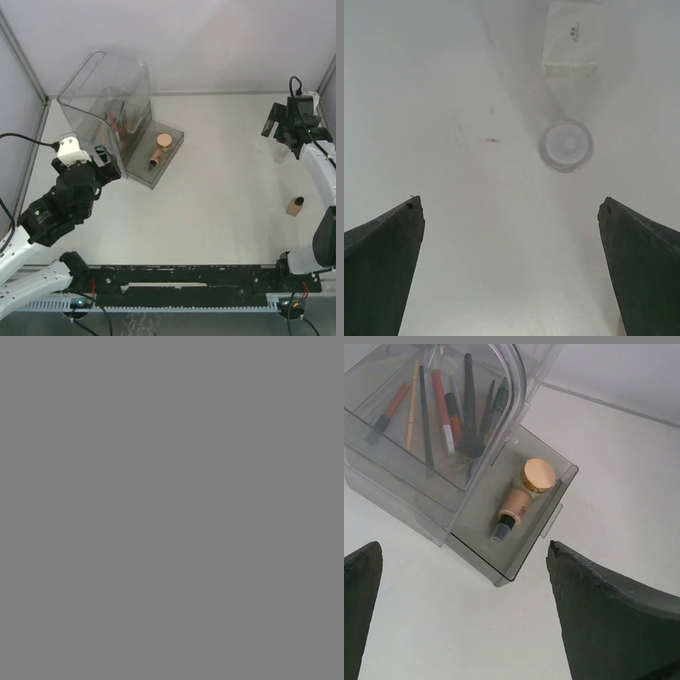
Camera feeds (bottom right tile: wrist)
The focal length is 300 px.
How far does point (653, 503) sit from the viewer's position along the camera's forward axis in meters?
0.63

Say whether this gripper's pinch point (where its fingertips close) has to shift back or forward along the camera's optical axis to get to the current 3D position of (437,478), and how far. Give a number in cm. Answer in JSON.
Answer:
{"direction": "forward", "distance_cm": 15.2}

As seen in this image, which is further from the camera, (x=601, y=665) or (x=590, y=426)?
(x=590, y=426)

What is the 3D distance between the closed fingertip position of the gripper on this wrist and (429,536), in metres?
0.28

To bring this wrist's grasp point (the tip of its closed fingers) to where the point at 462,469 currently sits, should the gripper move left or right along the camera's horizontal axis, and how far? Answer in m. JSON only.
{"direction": "left", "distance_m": 0.022}

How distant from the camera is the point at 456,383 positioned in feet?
1.33

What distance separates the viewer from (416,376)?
382 millimetres

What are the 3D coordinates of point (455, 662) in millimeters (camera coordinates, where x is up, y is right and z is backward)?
(-190, -72, -371)

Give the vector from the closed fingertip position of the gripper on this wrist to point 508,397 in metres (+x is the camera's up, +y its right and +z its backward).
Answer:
(0.089, 0.021, -0.041)

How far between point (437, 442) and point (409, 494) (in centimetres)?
7.2

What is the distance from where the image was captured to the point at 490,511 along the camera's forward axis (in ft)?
1.58

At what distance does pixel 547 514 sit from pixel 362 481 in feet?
0.92

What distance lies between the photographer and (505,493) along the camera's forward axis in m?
0.51

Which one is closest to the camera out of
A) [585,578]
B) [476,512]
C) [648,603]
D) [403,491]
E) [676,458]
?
[648,603]

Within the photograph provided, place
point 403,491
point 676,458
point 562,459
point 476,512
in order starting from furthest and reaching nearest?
point 676,458 → point 562,459 → point 476,512 → point 403,491

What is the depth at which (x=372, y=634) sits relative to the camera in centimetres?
34.5

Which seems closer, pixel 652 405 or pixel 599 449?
pixel 599 449

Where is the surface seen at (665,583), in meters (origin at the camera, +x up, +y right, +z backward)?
(-0.123, 0.260, -0.559)

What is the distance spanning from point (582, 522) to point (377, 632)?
0.37 metres

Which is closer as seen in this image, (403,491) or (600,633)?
(600,633)

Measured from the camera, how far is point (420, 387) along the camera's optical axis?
0.38m

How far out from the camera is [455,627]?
389 mm

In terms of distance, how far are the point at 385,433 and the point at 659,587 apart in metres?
0.50

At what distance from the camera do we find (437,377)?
0.40m

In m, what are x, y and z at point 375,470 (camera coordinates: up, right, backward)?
(0.050, -0.162, -0.336)

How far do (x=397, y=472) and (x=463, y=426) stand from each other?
10.6 cm

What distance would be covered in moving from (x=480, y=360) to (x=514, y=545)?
280 mm
